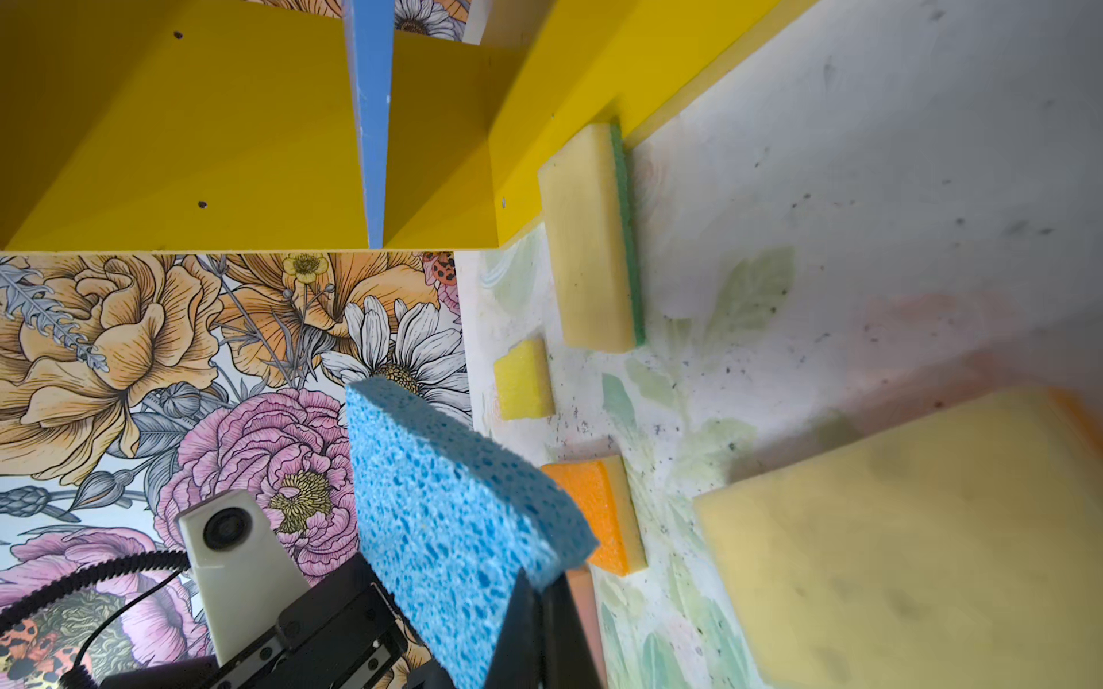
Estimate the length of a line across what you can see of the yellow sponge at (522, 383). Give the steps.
True size ≈ 6.8 cm
Edges: (516, 345), (528, 417)
Size in the image = √((528 − 516)² + (417 − 345)²) = 73 px
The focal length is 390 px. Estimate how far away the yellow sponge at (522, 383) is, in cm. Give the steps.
Distance from the camera = focal length × true size / size in the image = 390 × 6.8 / 73 = 36.3 cm
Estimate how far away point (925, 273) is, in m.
0.111
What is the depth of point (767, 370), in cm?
15.9
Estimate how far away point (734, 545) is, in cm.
15.9
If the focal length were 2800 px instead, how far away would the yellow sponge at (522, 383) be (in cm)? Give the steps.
Distance from the camera = focal length × true size / size in the image = 2800 × 6.8 / 73 = 260.8 cm
